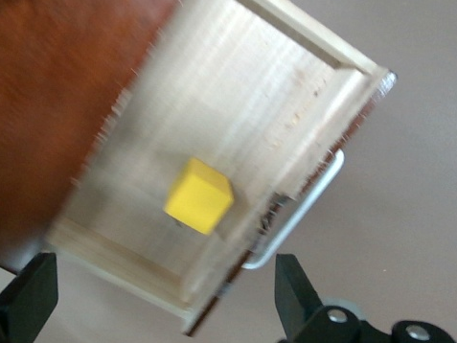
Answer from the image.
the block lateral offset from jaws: right 1.9 centimeters
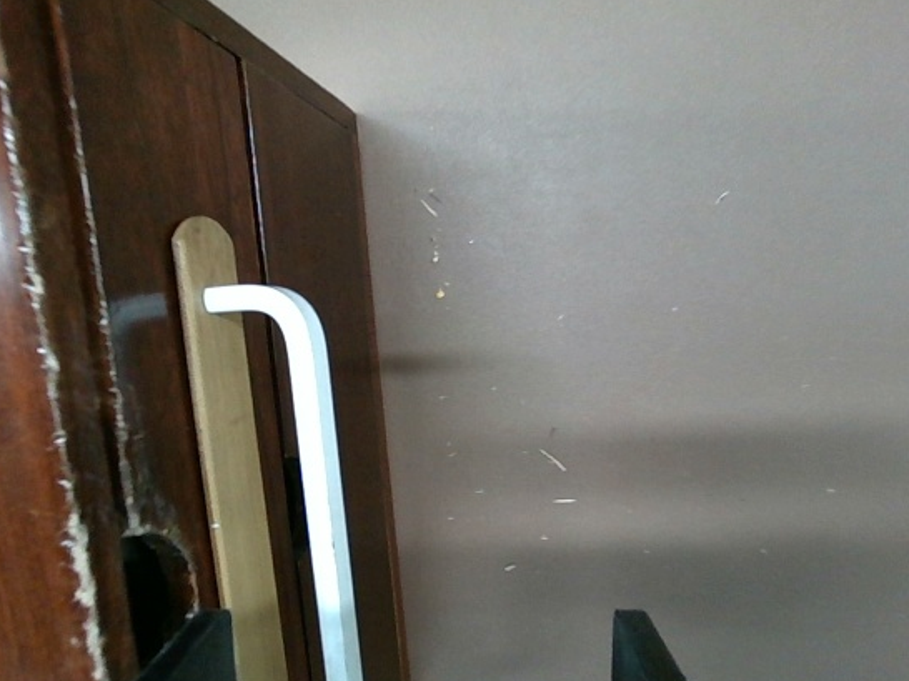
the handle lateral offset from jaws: left 3.7 centimeters
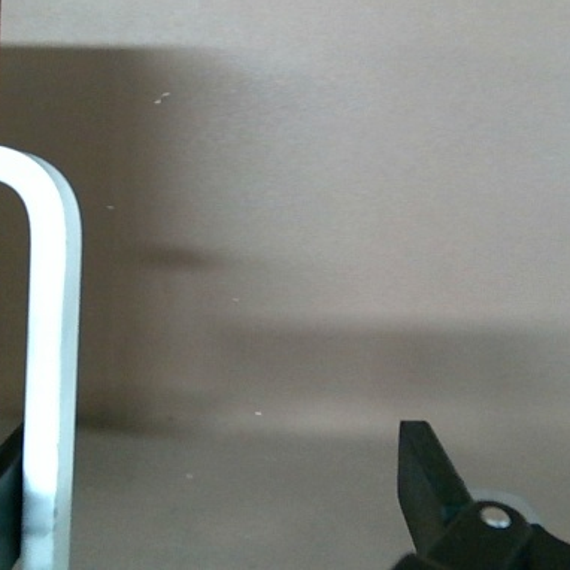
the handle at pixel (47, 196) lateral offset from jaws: left 3.5 centimeters
